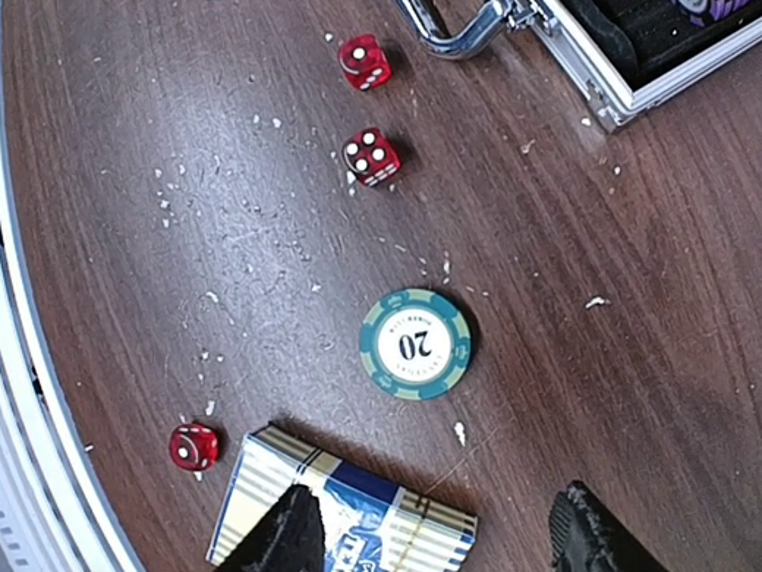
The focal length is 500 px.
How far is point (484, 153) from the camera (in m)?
0.181
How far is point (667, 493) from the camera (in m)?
0.162
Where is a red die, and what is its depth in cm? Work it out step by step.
Location: (364, 59)
Opposite edges: (344, 71), (384, 54)
Size in the image = sqrt((384 - 344)^2 + (71 - 54)^2) = 43 px
Actual size ≈ 1.6 cm
Distance = focal length * actual size / size in the image = 500 * 1.6 / 43 = 18.6 cm
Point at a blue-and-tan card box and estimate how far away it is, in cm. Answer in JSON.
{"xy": [399, 543], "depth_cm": 15.4}
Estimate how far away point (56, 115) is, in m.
0.210
